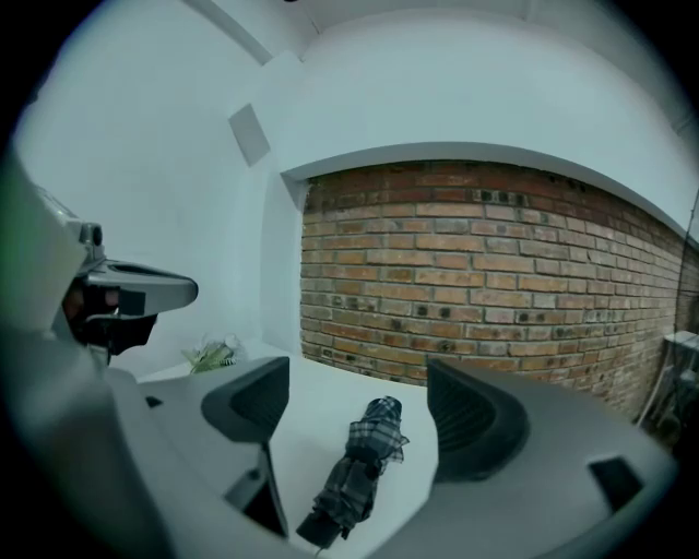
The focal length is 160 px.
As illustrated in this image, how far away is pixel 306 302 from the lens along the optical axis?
2.314ft

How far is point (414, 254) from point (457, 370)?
52.6 cm

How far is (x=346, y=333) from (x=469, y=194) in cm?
69.1

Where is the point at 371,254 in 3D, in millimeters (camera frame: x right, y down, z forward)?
(64, -88, 600)

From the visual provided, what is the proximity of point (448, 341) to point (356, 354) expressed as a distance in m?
0.350

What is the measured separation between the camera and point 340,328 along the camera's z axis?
0.651 metres

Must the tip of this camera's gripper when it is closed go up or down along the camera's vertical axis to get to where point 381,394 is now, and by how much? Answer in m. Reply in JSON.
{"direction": "down", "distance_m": 0.213}

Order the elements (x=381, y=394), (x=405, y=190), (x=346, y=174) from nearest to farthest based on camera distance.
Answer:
1. (x=381, y=394)
2. (x=405, y=190)
3. (x=346, y=174)

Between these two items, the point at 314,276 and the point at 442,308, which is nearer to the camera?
the point at 442,308

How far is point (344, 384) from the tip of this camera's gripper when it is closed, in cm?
32.9

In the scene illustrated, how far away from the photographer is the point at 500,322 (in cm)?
44.2

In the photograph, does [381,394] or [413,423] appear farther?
[381,394]

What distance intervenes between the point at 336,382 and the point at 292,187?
751mm

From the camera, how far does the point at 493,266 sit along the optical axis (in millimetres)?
453

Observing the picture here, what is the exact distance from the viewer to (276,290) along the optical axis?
2.001 feet

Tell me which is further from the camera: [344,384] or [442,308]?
[442,308]

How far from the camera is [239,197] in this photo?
0.560 metres

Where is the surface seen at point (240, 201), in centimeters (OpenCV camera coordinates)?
(-47.1, -32.1, 56.7)

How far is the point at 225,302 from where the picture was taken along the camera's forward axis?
0.541 metres

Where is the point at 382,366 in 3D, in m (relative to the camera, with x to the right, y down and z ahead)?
(0.110, 0.341, 0.591)

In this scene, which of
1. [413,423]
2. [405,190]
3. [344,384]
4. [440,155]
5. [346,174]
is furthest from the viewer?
[346,174]

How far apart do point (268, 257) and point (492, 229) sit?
0.798 meters

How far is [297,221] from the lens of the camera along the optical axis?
0.694m

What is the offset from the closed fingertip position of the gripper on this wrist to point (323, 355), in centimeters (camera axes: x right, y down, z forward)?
(-12.9, 28.6, 57.5)

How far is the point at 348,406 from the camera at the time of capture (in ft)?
0.949

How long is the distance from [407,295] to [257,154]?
2.685 feet

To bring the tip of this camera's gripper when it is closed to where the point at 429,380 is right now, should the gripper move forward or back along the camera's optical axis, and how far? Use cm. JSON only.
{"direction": "back", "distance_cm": 2.7}
